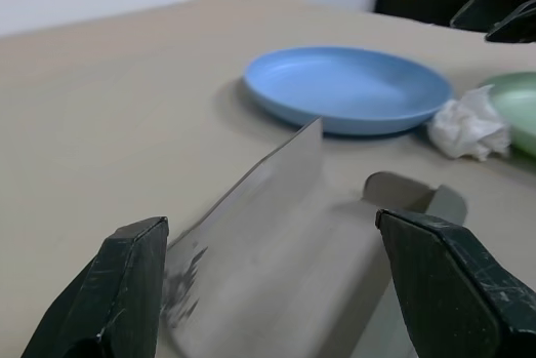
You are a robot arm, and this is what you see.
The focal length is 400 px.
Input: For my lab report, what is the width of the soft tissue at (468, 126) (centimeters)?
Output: approximately 6cm
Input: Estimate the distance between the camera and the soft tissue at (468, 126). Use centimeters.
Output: approximately 31cm
